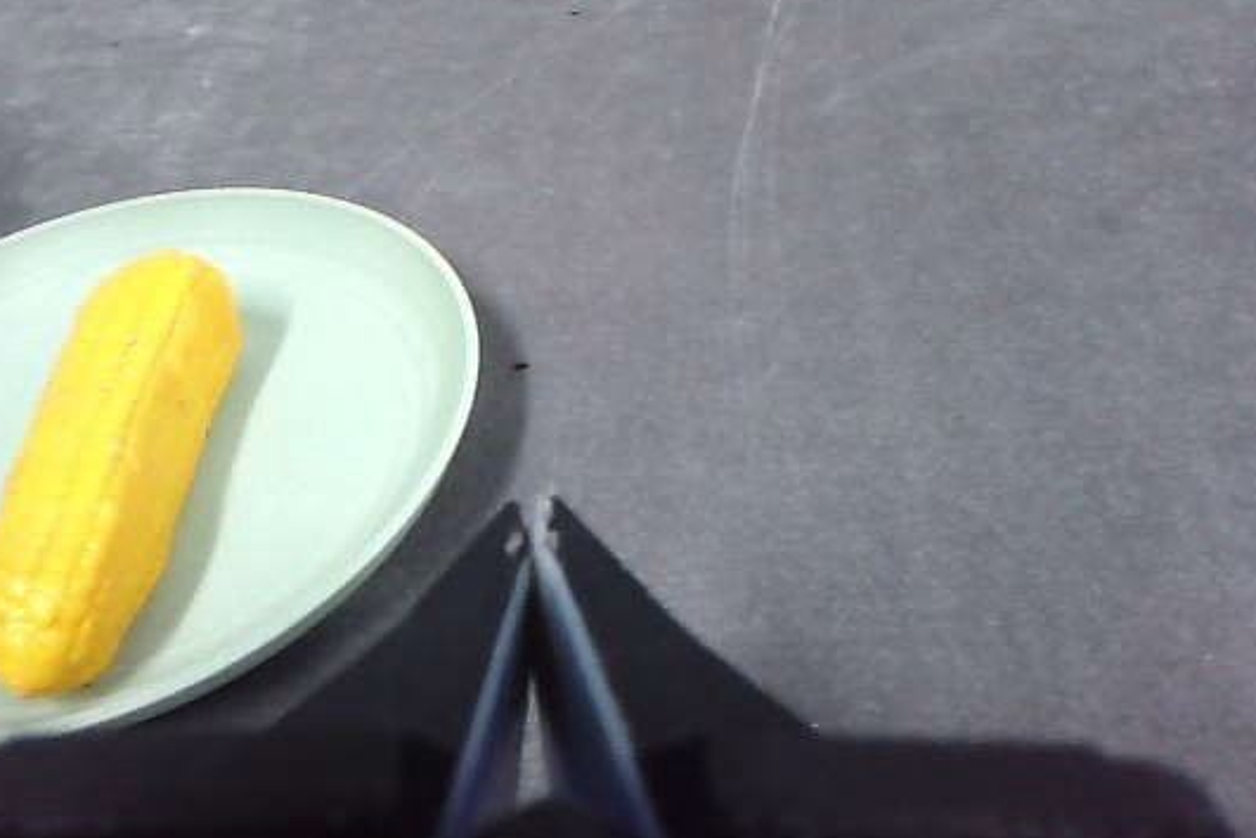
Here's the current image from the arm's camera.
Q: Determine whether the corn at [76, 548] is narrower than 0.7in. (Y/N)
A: N
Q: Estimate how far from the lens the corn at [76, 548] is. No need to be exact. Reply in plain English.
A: Looks like 9in.
